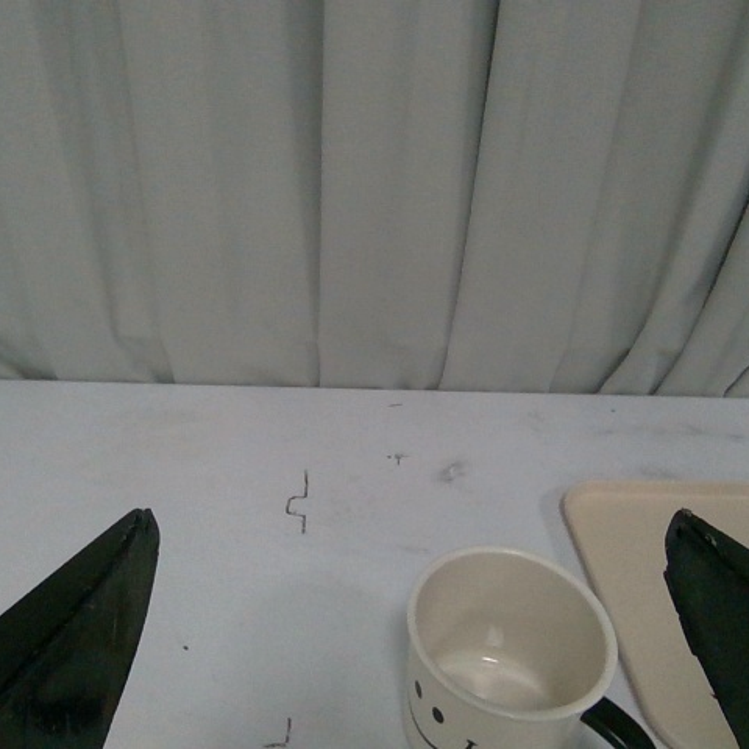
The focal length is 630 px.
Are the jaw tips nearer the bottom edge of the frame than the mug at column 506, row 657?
No.

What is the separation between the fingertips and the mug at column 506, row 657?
That's about 31.1 centimetres.

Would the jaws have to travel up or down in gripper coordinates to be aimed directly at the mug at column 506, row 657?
It's down in the gripper's frame.

